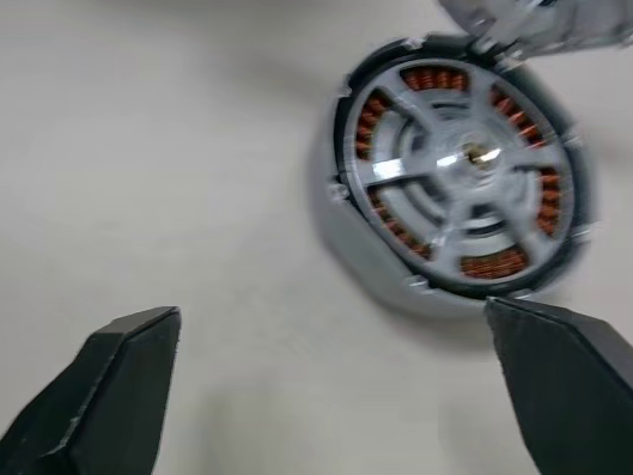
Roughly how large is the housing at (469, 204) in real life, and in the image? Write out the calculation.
Physical size ≈ 9.2 cm
Endpoints: (353, 73), (546, 290)
Apparent size = √((546 - 353)² + (290 - 73)²) = 290 px
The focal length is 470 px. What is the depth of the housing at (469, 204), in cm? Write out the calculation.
Distance = focal length × physical size / apparent size = 470 × 9.2 / 290 = 14.9 cm
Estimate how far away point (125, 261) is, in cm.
14.9
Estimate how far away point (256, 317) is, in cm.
15.2
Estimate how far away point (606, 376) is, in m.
0.067
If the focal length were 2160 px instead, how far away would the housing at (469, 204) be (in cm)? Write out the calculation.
Distance = focal length × physical size / apparent size = 2160 × 9.2 / 290 = 68.5 cm
